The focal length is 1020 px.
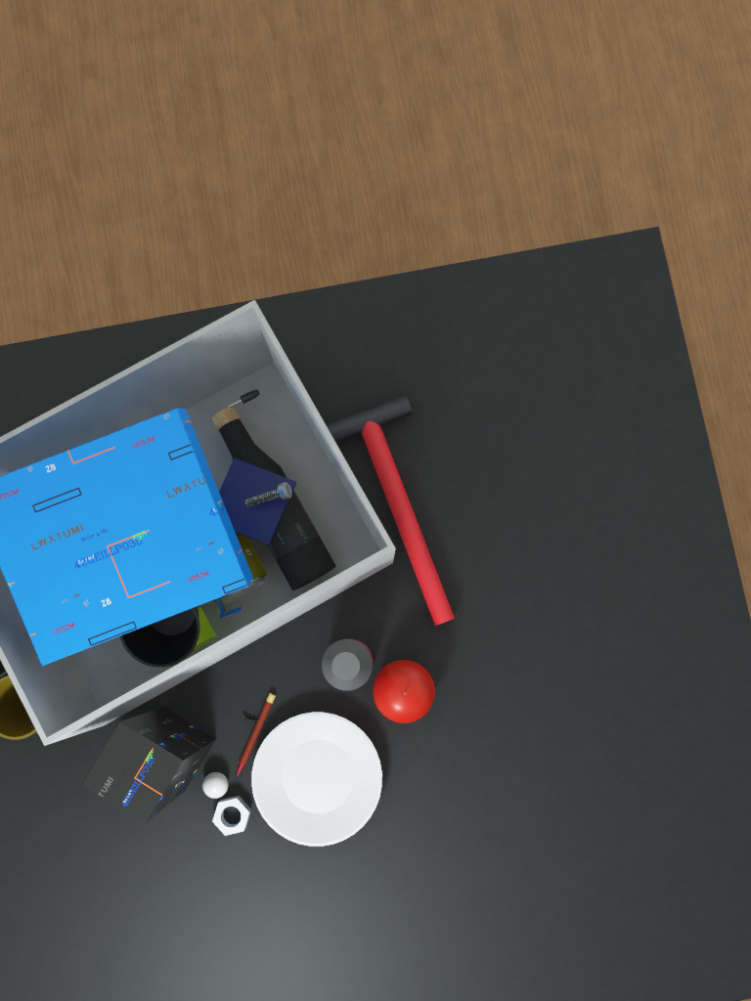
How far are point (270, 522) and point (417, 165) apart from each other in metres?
1.333

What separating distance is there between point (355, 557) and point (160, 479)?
0.310 meters

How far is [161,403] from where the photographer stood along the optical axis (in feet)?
3.930

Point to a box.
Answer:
(115, 536)

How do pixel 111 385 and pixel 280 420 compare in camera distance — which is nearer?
pixel 111 385

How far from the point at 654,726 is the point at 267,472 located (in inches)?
21.85

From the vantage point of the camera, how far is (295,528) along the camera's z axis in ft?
3.912

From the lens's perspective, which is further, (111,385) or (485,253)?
(485,253)

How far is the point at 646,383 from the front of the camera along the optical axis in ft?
4.186

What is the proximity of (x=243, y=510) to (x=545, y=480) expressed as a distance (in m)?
0.374

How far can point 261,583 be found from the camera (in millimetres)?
1212

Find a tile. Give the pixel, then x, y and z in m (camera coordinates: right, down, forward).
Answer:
(251,486), at (-0.144, -0.017, 1.186)

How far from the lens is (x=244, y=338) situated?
1142mm

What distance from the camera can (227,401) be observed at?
1.272 meters

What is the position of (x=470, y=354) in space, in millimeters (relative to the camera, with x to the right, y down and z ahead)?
(120, -185, 1282)

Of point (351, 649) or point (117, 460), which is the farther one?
point (351, 649)

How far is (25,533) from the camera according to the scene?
1.020 metres

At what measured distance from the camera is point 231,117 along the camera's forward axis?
7.415ft

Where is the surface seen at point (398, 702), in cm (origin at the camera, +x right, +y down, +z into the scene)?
(2.6, 23.1, 116.2)
